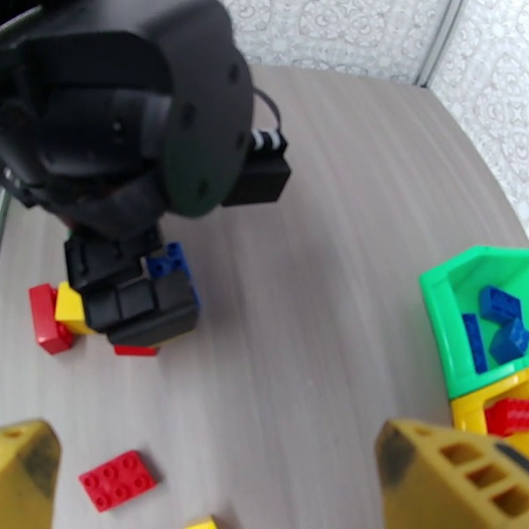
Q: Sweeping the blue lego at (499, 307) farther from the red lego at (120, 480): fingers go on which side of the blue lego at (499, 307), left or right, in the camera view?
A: Left
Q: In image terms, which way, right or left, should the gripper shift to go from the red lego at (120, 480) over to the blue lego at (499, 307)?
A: Right
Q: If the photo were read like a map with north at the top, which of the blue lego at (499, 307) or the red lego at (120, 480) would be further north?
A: The blue lego
